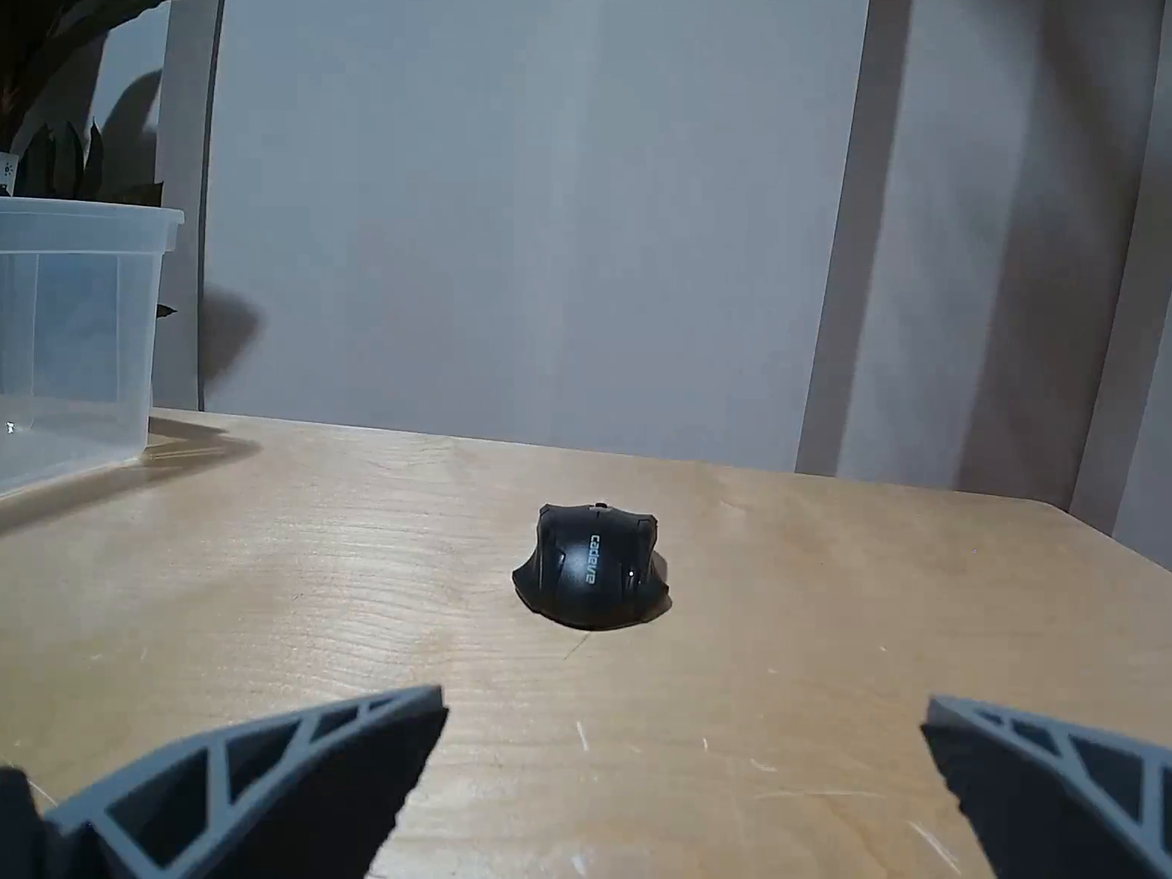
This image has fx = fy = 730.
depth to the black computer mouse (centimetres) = 33.0
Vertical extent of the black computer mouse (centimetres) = 3.7
